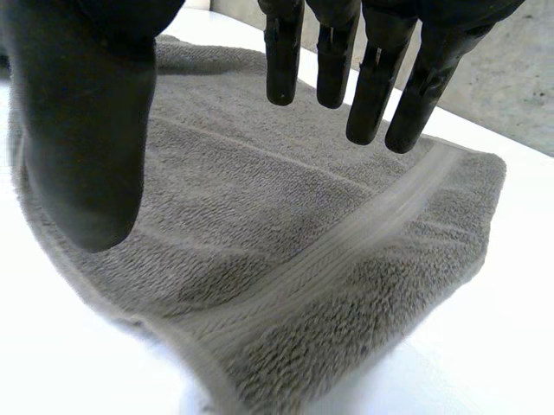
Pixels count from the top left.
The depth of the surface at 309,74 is 64.6 cm.
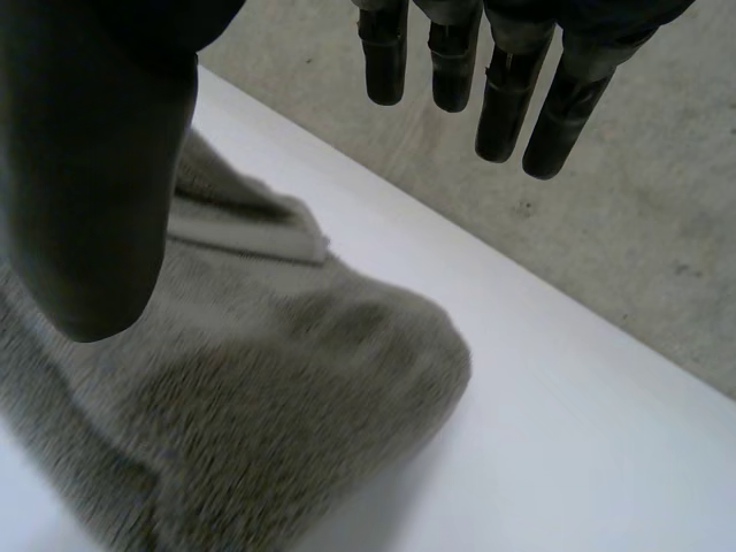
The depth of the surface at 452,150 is 66.3 cm.
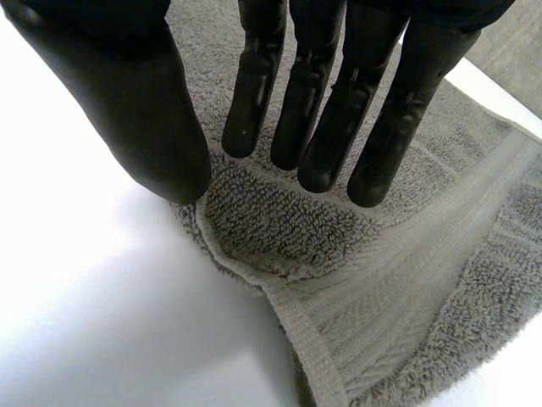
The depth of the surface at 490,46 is 57.0 cm.
